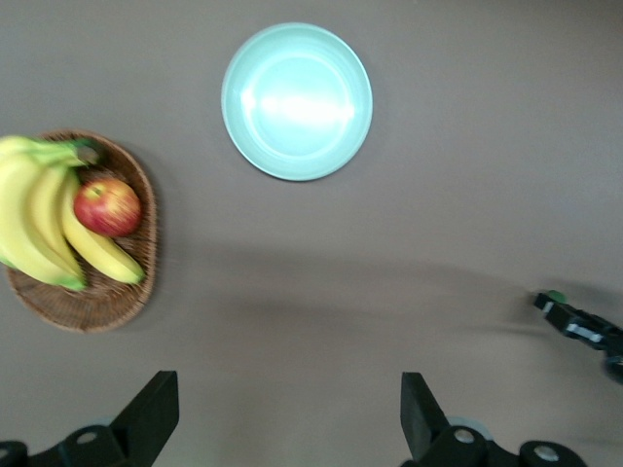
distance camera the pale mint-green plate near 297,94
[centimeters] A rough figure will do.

about 51 cm

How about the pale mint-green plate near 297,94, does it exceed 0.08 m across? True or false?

true

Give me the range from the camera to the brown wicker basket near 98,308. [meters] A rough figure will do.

about 0.55 m

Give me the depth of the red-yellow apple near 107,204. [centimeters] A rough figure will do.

about 47 cm

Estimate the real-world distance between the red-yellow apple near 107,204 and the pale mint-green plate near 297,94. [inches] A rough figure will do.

about 11 in

